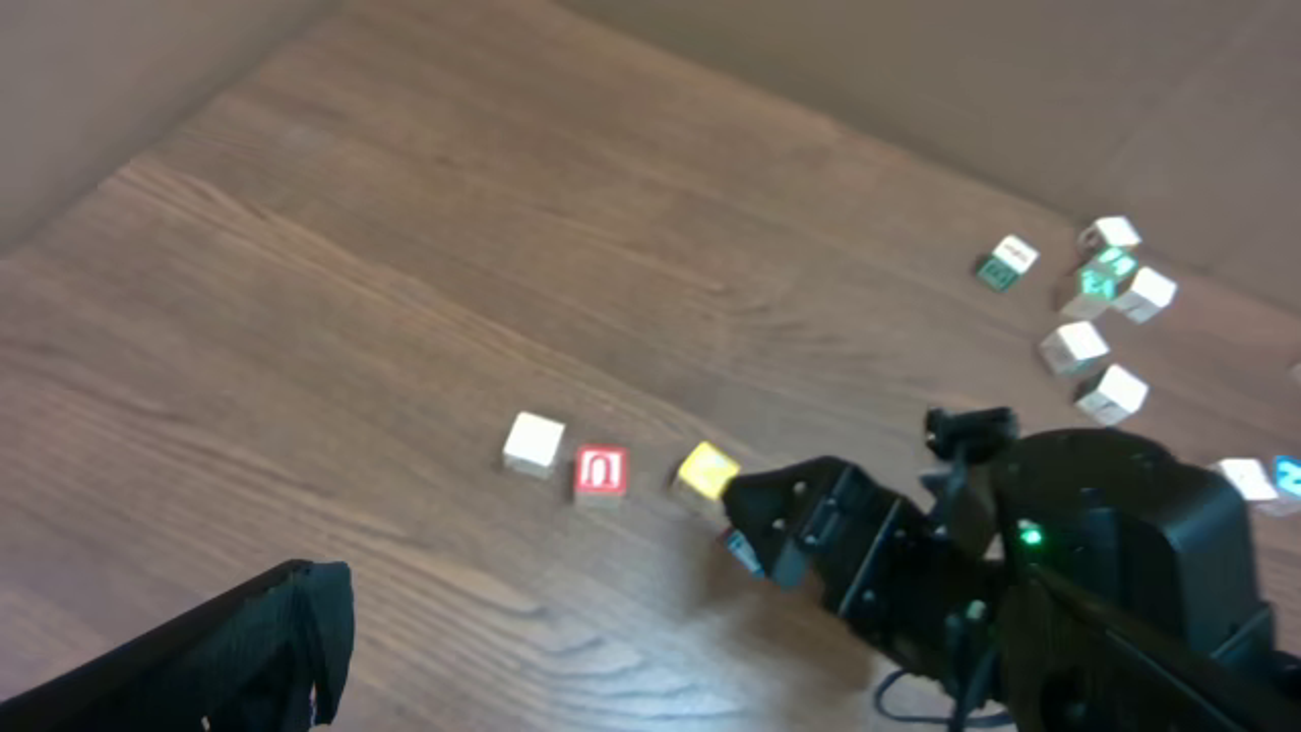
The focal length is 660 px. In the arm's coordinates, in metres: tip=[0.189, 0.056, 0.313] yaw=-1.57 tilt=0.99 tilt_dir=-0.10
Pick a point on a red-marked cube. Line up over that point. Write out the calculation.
Red-marked cube: pixel (602, 460)
Spot straight below the gripper: (558, 709)
Error right in the picture ≈ 0.016 m
Error up in the picture ≈ 0.139 m
Picture right, in the arm's axes = (cos(yaw), sin(yaw)) = (cos(-1.57), sin(-1.57)) = (0.001, -1.000)
Picture up, in the arm's axes = (-sin(yaw), cos(yaw)) = (1.000, 0.001)
Move = error right · picture right + error up · picture up = 0.016 · (0.001, -1.000) + 0.139 · (1.000, 0.001) = (0.139, -0.016) m
Goal = tip + move = (0.189, 0.056) + (0.139, -0.016) = (0.328, 0.040) m
Length of the move = √(0.139² + (-0.016)²) = 0.140 m
Already lined up (within 0.02 m)? 0.140 ≥ 0.02, so no
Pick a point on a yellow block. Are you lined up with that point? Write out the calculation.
Yellow block: pixel (706, 456)
Spot straight below the gripper: (558, 709)
Error right in the picture ≈ 0.082 m
Error up in the picture ≈ 0.146 m
Picture right, in the arm's axes = (cos(yaw), sin(yaw)) = (cos(-1.57), sin(-1.57)) = (0.001, -1.000)
Picture up, in the arm's axes = (-sin(yaw), cos(yaw)) = (1.000, 0.001)
Move = error right · picture right + error up · picture up = 0.082 · (0.001, -1.000) + 0.146 · (1.000, 0.001) = (0.146, -0.082) m
Goal = tip + move = (0.189, 0.056) + (0.146, -0.082) = (0.335, -0.026) m
Length of the move = √(0.146² + (-0.082)²) = 0.167 m
Lined up (within 0.02 m)? 0.167 ≥ 0.02, so no
